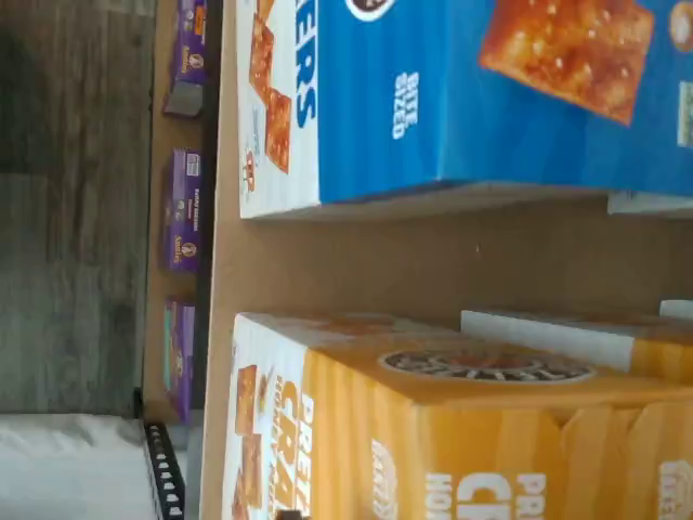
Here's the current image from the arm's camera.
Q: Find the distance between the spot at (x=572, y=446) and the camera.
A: approx. 0.125 meters
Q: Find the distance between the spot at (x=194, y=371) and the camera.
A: approx. 0.369 meters
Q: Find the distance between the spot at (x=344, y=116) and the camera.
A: approx. 0.176 meters
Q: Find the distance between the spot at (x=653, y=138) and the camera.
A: approx. 0.134 meters
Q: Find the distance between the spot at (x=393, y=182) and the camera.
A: approx. 0.145 meters
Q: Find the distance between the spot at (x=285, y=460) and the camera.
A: approx. 0.209 meters
